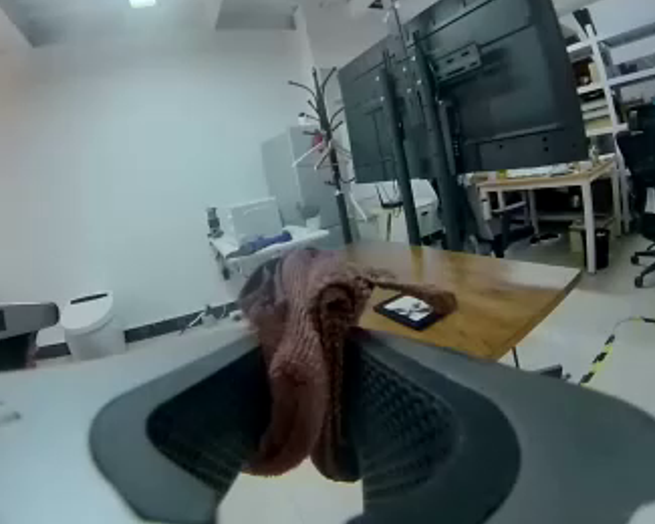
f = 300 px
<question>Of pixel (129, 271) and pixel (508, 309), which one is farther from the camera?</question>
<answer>pixel (129, 271)</answer>
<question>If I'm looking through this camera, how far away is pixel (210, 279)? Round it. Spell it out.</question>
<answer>two hundred sixty-two centimetres</answer>
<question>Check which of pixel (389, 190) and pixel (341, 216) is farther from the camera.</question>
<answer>pixel (389, 190)</answer>
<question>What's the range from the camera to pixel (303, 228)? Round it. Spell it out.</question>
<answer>two hundred five centimetres</answer>
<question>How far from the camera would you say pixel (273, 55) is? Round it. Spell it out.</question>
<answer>two hundred fifty-six centimetres</answer>
